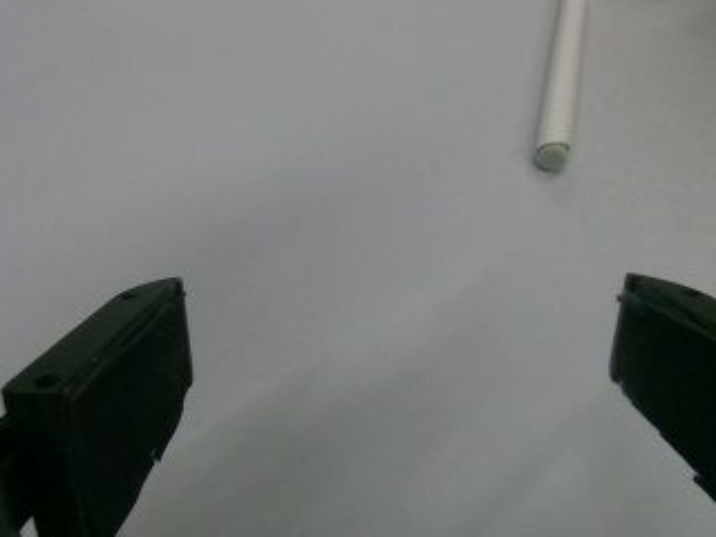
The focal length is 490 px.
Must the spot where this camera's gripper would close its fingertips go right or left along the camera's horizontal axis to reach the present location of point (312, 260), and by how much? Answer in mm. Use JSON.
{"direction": "left", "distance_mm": 23}

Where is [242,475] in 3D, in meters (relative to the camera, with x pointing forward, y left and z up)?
(0.118, 0.028, -0.051)

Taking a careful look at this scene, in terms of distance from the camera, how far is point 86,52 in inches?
8.46

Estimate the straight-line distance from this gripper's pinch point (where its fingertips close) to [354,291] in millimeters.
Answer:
38

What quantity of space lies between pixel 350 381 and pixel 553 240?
86mm

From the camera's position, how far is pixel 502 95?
21.1 centimetres

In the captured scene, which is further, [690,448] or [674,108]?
[674,108]

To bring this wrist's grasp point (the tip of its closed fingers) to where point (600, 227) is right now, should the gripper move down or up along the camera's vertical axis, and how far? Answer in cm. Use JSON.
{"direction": "up", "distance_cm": 2.1}

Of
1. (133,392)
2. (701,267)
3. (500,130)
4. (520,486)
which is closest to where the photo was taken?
(133,392)

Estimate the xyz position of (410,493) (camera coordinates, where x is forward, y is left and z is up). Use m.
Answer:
(0.119, -0.013, -0.055)

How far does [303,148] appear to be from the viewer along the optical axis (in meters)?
0.18

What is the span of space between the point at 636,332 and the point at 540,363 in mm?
59

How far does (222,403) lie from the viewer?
0.421 feet

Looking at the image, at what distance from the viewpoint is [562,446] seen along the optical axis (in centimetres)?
12.7

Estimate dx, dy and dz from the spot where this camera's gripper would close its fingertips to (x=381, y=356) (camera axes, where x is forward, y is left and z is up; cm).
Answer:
(2.6, 0.1, -1.9)

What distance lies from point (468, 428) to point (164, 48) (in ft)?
0.68

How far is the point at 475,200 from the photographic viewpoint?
174 mm

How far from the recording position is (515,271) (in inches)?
6.20

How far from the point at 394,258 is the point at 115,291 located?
0.287ft

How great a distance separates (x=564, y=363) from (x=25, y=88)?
0.23m

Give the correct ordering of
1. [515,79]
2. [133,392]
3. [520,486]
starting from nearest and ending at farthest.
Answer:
1. [133,392]
2. [520,486]
3. [515,79]

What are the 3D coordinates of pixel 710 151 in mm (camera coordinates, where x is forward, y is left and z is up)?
(196, -141, 47)

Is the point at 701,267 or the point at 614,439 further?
the point at 701,267

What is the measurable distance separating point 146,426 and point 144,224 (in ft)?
0.34

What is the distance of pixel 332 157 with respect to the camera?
0.18m

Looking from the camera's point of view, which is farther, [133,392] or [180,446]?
[180,446]

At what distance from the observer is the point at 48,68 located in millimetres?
207
